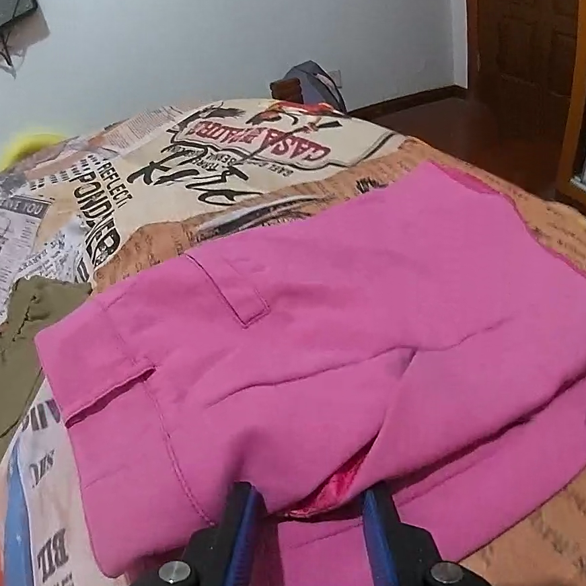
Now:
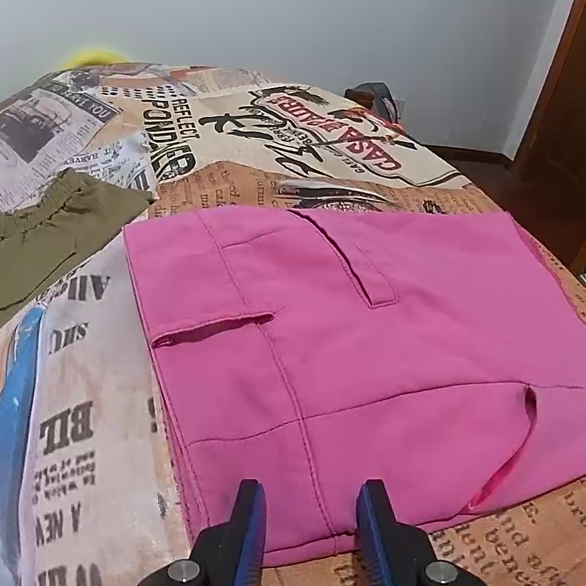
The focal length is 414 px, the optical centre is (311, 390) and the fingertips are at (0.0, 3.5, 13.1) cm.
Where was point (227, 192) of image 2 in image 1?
[145, 262]
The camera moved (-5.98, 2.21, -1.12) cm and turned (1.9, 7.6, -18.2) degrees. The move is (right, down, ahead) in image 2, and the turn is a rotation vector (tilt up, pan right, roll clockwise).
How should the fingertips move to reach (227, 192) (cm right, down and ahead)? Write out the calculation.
In image 1: (145, 262)
Lens distortion: significant, but it mostly cancels in the depth
Without the rotation = (145, 262) rotated by (-1.9, -7.6, 18.2) degrees = (131, 214)
Shift in x = 131 - 227 = -96 px
Pixels from centre = 131 - 311 = -180 px
Depth = (focal length × move right - pixels from centre × move ahead) / shift = (414 × (-5.98) - (-180) × (-1.12)) / (-96) = (-2475.72 - 201.6) / (-96) = -2677.32 / (-96) = 27.9 cm
Right of the camera ≈ -6.3 cm
Down from the camera ≈ -14.8 cm
From the fingertips = (right, down, depth) - fingertips = (-6.3, -14.8, 27.9) - (0.0, 3.5, 13.1) = (-6.3, -18.3, 14.8) cm
If I closed now, would that point be between the fingertips? no
